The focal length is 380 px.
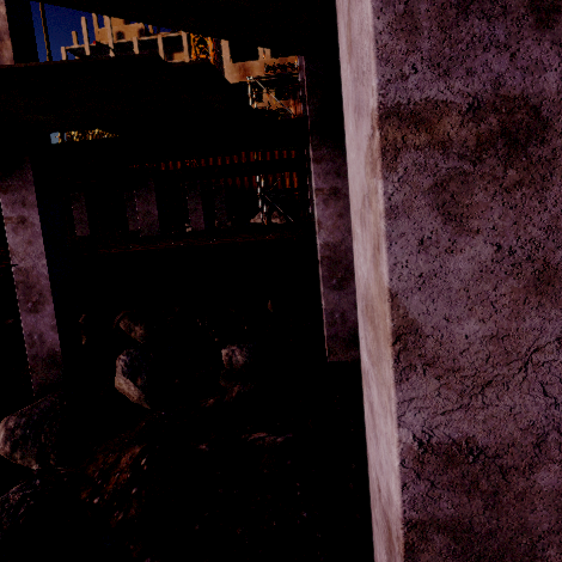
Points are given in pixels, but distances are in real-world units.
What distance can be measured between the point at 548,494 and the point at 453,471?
0.24 meters

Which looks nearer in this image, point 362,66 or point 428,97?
point 428,97

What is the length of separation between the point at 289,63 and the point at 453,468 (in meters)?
39.1

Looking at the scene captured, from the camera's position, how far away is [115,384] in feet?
22.8

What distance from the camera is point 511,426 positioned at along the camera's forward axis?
99 centimetres

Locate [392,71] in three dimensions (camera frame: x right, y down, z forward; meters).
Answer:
(0.25, -0.48, 0.83)

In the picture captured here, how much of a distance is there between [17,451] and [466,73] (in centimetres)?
696

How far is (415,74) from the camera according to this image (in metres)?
0.83

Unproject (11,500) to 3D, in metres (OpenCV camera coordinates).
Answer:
(-1.62, 1.30, 2.44)

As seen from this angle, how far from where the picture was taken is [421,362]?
0.97m

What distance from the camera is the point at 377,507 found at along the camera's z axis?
1531 millimetres

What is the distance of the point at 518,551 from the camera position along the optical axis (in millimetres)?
1060

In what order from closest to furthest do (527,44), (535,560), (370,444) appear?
1. (527,44)
2. (535,560)
3. (370,444)

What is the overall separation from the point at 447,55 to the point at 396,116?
0.17 m

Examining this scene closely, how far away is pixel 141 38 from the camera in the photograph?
58.1 metres

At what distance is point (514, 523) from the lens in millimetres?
1044

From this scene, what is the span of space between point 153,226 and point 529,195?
11.1 m

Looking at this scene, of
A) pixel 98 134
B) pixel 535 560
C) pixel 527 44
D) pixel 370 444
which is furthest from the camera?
pixel 98 134

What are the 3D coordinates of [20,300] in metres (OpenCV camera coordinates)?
(-4.29, 0.29, 6.38)

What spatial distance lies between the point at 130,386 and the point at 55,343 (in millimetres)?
1432

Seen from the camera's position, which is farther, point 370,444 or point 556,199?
point 370,444

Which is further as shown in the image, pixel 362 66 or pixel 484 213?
pixel 362 66

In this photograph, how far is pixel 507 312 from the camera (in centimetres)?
93
